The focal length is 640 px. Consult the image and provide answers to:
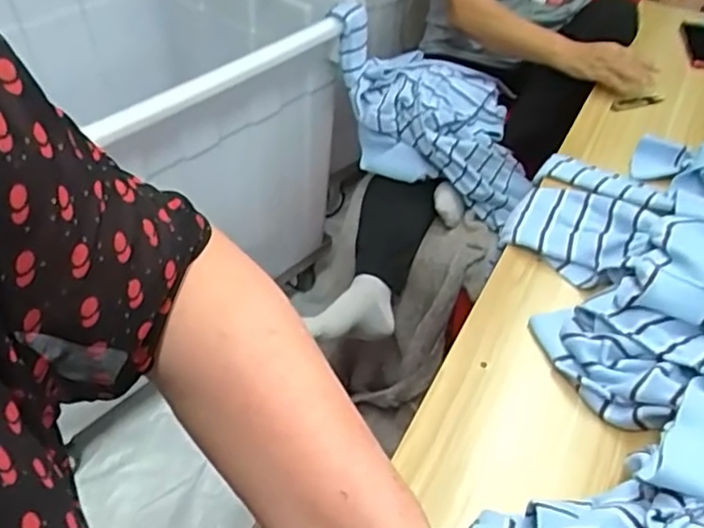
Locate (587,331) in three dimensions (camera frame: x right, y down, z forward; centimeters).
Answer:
(24.8, 7.1, 66.9)

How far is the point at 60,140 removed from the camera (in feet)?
0.760

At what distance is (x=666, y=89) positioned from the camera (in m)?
1.010

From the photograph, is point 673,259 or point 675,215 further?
point 675,215

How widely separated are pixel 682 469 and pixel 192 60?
1.437 meters

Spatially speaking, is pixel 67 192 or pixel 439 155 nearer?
pixel 67 192

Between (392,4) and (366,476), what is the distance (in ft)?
4.643

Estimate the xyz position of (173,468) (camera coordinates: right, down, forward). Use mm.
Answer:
(-374, 431, 1366)

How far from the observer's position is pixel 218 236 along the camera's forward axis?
324 mm

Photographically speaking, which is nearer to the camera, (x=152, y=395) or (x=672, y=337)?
(x=672, y=337)

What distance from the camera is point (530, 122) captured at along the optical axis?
1.207 metres

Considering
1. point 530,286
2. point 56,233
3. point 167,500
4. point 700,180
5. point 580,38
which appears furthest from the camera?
point 167,500

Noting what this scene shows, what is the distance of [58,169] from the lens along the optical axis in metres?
0.227

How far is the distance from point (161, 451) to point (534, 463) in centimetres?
96.9

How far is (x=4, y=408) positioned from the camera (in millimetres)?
208

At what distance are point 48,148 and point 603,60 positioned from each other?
97.4 centimetres

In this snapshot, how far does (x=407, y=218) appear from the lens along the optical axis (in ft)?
3.816

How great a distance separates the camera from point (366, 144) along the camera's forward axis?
1.178 meters

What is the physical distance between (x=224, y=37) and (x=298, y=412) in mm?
1402

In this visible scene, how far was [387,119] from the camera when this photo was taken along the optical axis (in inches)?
45.15

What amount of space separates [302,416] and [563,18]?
3.841ft

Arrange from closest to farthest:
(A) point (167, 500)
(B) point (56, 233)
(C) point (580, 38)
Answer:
(B) point (56, 233) → (C) point (580, 38) → (A) point (167, 500)

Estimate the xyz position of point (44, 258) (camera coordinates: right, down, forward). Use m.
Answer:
(-0.106, -0.002, 0.226)
